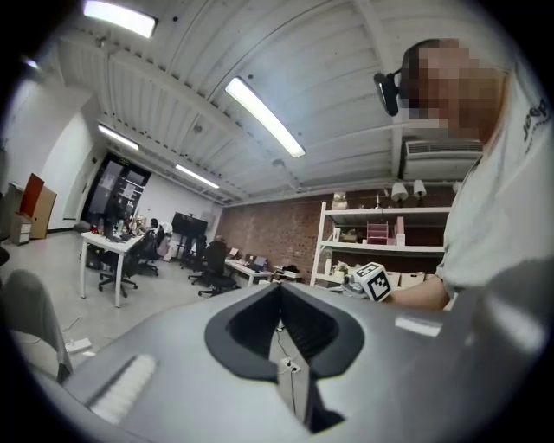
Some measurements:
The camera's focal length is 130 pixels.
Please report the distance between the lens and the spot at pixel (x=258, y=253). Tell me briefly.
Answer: Maybe 3.23 m.
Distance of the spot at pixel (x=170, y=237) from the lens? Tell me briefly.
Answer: Looks like 2.43 m.
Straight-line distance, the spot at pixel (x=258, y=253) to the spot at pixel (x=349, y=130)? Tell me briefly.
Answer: It comes to 3.13 m.
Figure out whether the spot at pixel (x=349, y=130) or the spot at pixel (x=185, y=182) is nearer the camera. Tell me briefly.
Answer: Looks like the spot at pixel (x=349, y=130).
